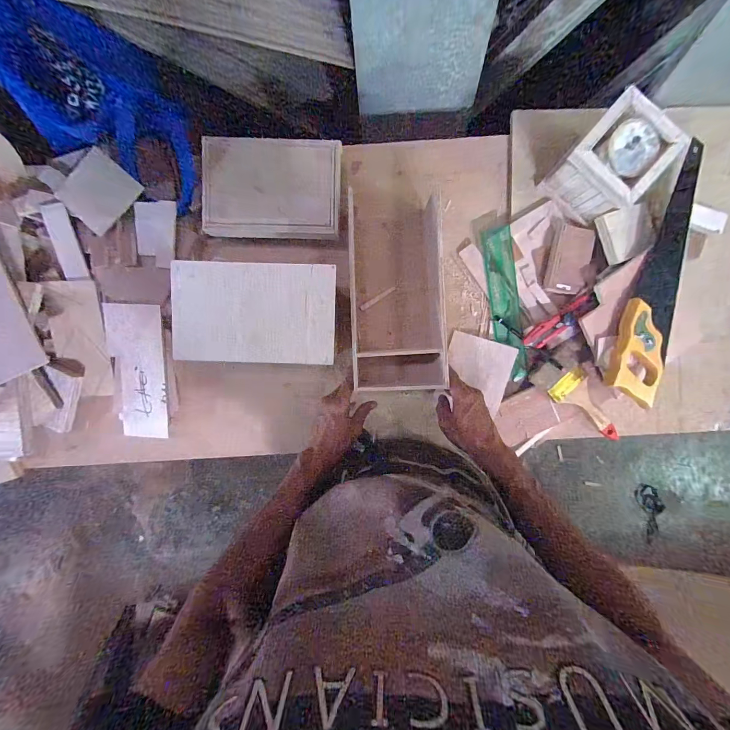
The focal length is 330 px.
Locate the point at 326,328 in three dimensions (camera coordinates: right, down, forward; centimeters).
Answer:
(-5.4, -5.1, 45.2)

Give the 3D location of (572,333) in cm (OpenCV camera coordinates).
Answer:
(35.6, -5.3, 55.9)

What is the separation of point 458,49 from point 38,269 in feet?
2.598

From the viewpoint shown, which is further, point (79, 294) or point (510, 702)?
point (79, 294)

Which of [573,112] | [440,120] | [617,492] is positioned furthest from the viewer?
[617,492]

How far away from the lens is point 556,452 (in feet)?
4.658

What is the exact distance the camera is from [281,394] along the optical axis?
0.601 meters

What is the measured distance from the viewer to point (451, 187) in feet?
1.837

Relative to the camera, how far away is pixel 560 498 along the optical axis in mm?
1400

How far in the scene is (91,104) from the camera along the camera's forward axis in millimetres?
488

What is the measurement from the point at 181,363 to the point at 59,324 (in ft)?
0.665

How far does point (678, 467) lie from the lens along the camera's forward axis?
147.2 centimetres

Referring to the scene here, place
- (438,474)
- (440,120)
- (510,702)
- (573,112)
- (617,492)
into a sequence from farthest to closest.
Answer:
(617,492) > (440,120) > (573,112) > (438,474) > (510,702)

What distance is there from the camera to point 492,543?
10.21 inches

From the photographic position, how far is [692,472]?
147.2cm

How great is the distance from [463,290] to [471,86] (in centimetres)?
39.5

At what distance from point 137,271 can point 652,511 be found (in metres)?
2.070

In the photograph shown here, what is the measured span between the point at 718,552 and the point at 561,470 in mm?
849

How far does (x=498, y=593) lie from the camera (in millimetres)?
222

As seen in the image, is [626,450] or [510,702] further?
[626,450]

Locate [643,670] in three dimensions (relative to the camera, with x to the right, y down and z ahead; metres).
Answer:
(0.154, 0.169, 0.180)

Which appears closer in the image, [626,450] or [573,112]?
[573,112]

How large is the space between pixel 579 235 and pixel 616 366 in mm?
218
